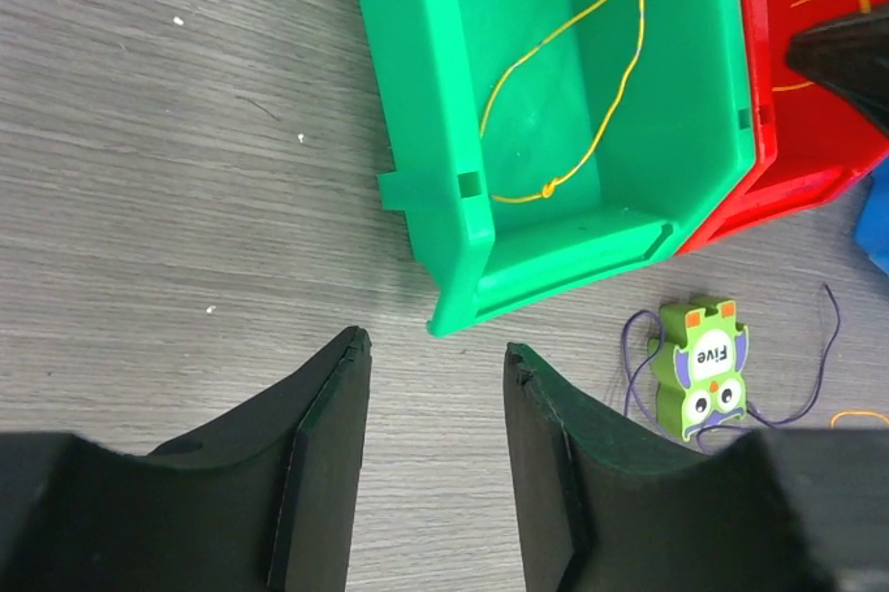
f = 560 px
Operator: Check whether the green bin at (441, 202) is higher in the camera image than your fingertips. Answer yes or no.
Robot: Yes.
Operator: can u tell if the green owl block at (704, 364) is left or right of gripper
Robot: Looks like right.
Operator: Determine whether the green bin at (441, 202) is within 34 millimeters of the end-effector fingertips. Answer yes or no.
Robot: no
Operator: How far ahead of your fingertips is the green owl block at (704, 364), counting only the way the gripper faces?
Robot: 7.2 centimeters from the fingertips.
